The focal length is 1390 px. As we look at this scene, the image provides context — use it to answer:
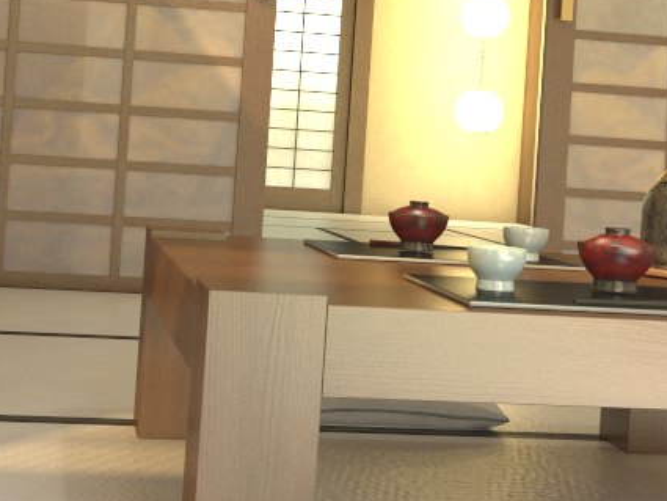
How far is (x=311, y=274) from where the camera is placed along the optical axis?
187cm

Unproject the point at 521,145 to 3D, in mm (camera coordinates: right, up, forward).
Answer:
(1483, 833, 11026)

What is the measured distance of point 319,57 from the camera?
10.7 metres

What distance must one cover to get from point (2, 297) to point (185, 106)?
880 mm

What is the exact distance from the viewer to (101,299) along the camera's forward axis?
14.0 feet

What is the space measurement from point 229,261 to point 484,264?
0.41m

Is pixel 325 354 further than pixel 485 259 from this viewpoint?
No

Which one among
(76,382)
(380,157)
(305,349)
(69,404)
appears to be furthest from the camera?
(380,157)

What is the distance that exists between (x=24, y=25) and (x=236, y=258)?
2.61 m

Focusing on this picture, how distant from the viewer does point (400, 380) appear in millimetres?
1546

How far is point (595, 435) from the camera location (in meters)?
2.69

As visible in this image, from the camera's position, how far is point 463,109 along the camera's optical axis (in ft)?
33.7

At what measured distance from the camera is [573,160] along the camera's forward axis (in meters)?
4.79

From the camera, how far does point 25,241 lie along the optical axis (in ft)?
14.6

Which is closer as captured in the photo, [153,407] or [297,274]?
[297,274]

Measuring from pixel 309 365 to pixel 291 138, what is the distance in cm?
922

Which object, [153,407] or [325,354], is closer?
[325,354]

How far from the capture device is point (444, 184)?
10.9 meters

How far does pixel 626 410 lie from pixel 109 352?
126 centimetres

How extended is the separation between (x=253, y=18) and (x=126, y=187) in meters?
0.69

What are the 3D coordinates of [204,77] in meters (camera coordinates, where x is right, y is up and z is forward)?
(-0.42, 0.56, 4.52)

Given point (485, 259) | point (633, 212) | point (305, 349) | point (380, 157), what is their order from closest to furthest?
point (305, 349)
point (485, 259)
point (633, 212)
point (380, 157)

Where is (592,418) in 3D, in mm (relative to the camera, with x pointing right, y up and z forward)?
(518, -333, 2865)
